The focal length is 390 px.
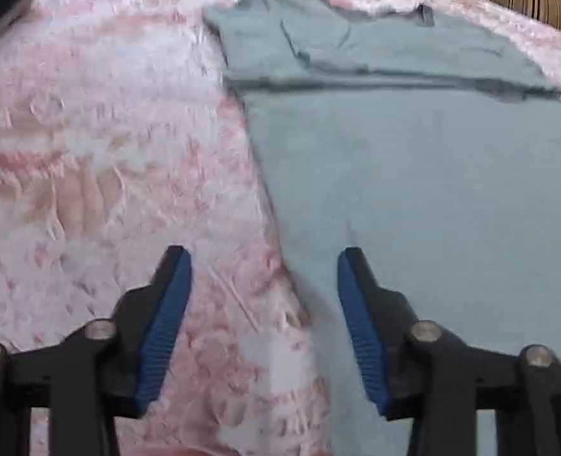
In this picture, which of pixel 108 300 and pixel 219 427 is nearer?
pixel 219 427

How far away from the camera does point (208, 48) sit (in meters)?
0.304

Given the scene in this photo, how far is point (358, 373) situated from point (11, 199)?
0.676 feet

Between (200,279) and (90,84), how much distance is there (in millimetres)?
179

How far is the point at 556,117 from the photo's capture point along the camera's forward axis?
33.1cm

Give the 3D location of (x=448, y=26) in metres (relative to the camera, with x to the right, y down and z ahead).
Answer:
(0.214, -0.241, 0.412)

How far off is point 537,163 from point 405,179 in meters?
0.143

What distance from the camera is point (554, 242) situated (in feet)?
0.752

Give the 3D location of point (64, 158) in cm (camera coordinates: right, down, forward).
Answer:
(-13.3, -3.9, 21.3)

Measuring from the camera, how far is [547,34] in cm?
53.9

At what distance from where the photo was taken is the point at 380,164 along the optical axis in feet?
0.807

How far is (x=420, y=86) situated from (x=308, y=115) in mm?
124

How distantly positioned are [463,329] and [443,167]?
0.119 meters

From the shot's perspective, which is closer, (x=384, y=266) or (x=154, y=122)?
(x=384, y=266)

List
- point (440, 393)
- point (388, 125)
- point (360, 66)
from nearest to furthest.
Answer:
point (440, 393) < point (388, 125) < point (360, 66)

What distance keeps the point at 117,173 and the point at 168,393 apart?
0.419 ft

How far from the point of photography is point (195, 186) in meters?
0.218

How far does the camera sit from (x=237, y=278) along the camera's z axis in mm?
191

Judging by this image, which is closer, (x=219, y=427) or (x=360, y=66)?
(x=219, y=427)

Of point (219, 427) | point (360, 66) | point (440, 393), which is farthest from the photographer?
point (360, 66)

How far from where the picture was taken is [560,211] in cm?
24.9

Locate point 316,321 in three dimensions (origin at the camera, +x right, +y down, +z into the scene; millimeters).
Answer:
(17, 44, 181)

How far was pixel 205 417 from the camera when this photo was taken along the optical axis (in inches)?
5.92
